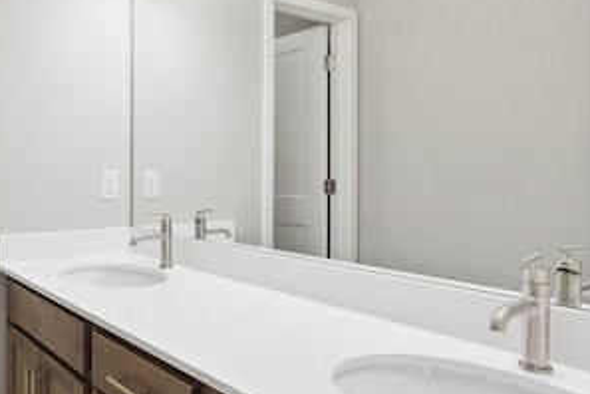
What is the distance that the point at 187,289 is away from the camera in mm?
1583

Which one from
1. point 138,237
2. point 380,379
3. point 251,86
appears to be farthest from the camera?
point 138,237

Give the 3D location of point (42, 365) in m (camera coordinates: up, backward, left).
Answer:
(-0.49, -1.50, 0.74)

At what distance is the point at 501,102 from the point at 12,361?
1647 mm

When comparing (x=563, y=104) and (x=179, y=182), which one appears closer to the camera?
(x=563, y=104)

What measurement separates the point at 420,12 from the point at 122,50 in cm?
127

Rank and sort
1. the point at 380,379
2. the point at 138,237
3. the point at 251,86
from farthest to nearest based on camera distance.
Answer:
the point at 138,237, the point at 251,86, the point at 380,379

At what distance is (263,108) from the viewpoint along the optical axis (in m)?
1.71

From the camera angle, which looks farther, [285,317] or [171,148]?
[171,148]

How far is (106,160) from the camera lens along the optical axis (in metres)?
2.09

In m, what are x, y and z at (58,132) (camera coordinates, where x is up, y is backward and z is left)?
(0.25, -1.93, 0.90)

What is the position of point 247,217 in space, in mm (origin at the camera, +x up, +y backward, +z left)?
(-66, -1792, 167)

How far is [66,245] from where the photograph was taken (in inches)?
77.1

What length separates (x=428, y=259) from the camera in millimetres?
1336

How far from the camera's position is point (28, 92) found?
1838 millimetres

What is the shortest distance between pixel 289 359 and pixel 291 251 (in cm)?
63

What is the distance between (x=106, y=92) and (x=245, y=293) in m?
1.05

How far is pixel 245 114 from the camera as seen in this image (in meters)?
1.79

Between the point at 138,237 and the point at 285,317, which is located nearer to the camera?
the point at 285,317

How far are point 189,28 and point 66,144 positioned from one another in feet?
2.10

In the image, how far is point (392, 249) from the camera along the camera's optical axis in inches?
55.0

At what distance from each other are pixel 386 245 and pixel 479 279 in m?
0.23

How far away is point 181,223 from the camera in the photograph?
6.59ft
